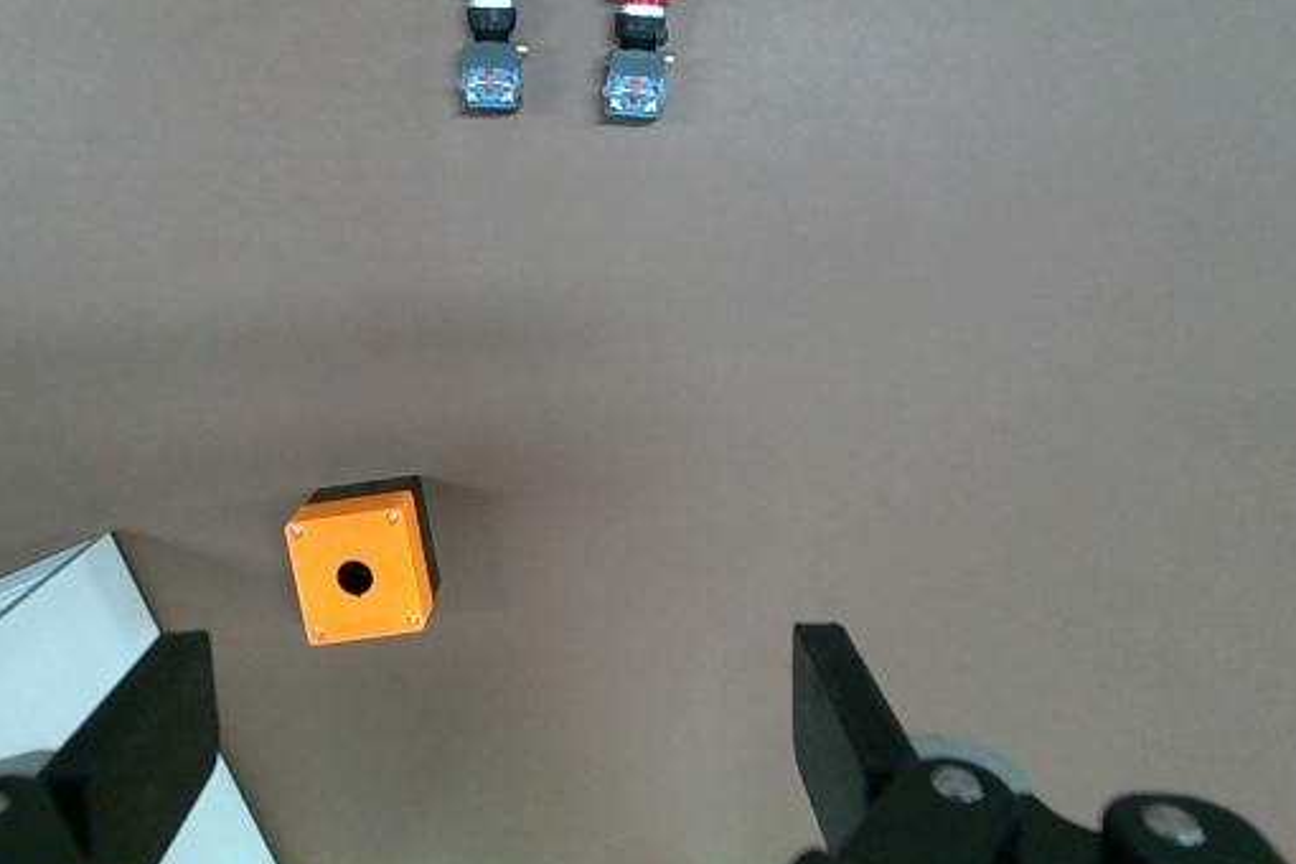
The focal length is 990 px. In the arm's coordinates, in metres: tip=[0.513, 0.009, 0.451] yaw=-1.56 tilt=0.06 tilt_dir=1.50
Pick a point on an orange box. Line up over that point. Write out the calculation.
Orange box: at (357, 542)
Spot straight below the gripper: (590, 299)
Error right in the image: about -0.137 m
Error up in the image: about -0.138 m
Image right, in the arm's axes = (cos(yaw), sin(yaw)) = (cos(-1.56), sin(-1.56)) = (0.011, -1.000)
Image up, in the arm's axes = (-sin(yaw), cos(yaw)) = (1.000, 0.011)
Move = error right * image right + error up * image up = -0.137 * (0.011, -1.000) + (-0.138) * (1.000, 0.011) = (-0.140, 0.135) m
New position = tip + move = (0.513, 0.009) + (-0.140, 0.135) = (0.373, 0.144) m
Length of the move = sqrt((-0.140)^2 + 0.135^2) = 0.194 m
Lined up already (within 0.02 m)? 0.194 >= 0.02, so no
